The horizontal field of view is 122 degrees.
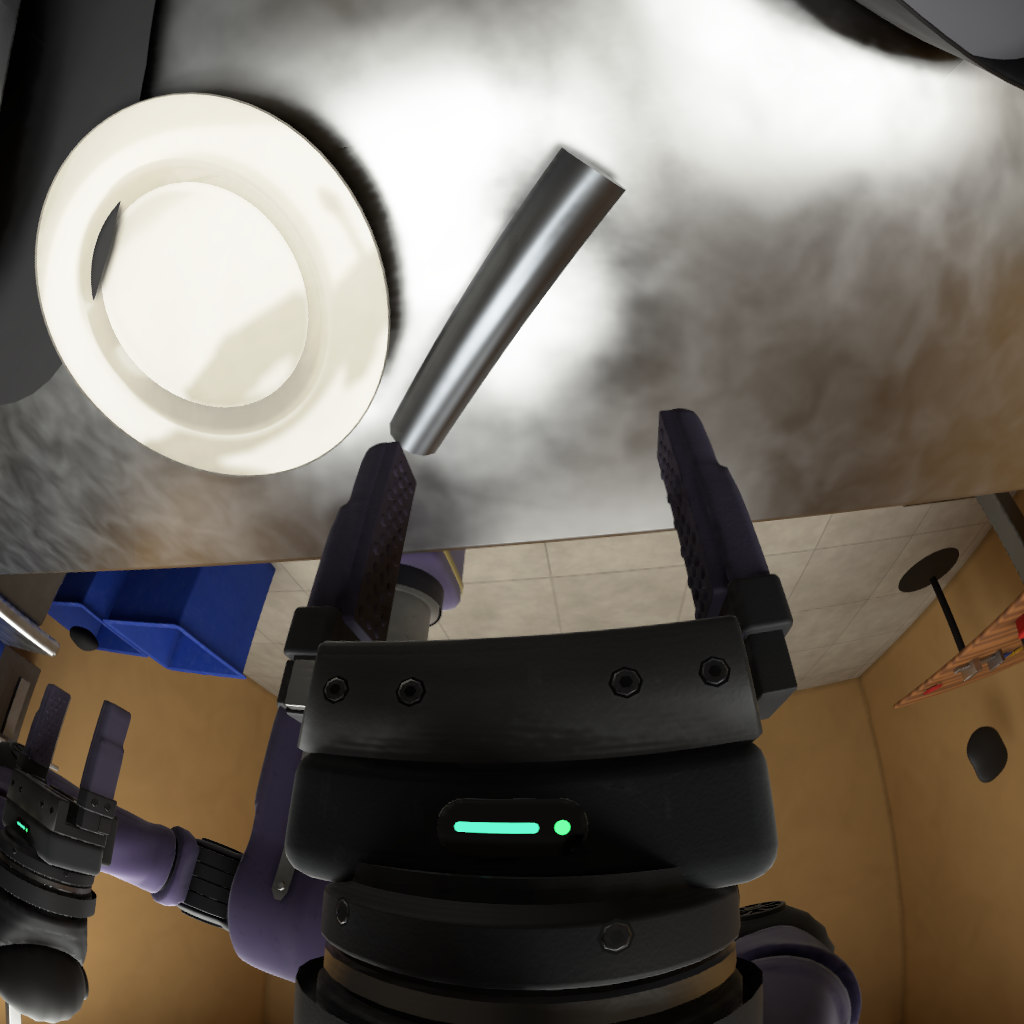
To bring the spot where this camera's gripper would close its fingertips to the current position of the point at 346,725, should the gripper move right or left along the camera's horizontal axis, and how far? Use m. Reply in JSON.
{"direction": "left", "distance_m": 0.030}

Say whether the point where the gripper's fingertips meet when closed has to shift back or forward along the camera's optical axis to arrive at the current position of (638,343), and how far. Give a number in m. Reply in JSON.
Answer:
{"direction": "forward", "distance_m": 0.108}

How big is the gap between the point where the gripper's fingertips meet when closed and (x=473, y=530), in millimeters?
233

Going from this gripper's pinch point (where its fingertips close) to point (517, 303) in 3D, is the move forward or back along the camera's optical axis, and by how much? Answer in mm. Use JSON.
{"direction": "forward", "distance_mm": 63}

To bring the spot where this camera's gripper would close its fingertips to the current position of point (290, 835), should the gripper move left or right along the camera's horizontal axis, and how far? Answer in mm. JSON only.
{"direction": "left", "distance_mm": 37}

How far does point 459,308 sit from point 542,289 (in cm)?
3.9

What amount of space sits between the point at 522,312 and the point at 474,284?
0.082ft

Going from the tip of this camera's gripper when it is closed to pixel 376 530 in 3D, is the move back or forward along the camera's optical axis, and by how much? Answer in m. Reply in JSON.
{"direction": "back", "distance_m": 0.022}

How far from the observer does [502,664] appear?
68mm

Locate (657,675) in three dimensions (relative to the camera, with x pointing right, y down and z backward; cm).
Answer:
(2.0, 2.3, -6.3)

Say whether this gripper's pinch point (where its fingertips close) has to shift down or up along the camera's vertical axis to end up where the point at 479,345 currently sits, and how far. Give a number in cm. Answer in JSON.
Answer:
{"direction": "up", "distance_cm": 5.7}

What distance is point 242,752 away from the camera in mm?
2996

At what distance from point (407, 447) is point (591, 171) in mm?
167

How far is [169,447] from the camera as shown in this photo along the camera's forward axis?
270mm

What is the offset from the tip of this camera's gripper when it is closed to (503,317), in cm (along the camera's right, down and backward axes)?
(-0.9, -6.7, -6.8)

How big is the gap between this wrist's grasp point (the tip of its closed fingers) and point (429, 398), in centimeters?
11.9

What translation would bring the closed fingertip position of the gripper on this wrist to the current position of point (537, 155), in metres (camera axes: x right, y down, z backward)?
(0.006, -0.135, -0.037)

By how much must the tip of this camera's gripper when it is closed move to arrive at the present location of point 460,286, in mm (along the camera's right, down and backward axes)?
(-30, -92, -87)

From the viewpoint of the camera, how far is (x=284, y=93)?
0.136 m

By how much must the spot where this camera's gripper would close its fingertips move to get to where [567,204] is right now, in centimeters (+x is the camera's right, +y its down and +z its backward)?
(1.6, -10.0, -2.9)
